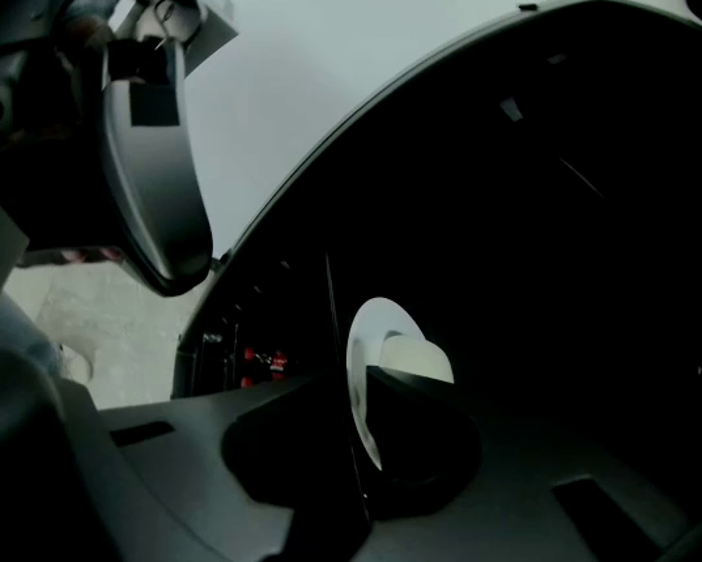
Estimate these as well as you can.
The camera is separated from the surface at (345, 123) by 11.7 centimeters.
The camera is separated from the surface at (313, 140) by 38.4 centimeters.
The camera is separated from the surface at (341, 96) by 31.0 centimeters.
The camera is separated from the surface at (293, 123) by 34.5 centimeters.
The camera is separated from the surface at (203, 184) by 41.5 centimeters.
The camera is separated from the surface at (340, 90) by 30.0 centimeters.
